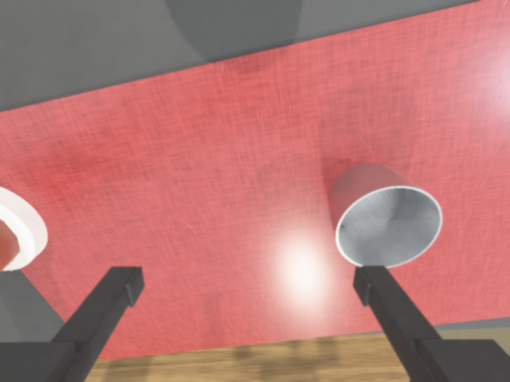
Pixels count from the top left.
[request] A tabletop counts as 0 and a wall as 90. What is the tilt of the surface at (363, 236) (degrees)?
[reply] 83
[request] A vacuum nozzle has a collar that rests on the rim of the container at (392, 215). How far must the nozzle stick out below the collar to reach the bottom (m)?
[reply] 0.044
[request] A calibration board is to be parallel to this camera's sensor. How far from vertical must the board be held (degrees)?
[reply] 61
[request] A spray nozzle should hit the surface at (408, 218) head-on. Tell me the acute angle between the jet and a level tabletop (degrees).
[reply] 6
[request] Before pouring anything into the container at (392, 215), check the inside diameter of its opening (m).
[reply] 0.071
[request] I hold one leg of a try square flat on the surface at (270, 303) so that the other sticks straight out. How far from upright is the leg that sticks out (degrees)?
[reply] 0
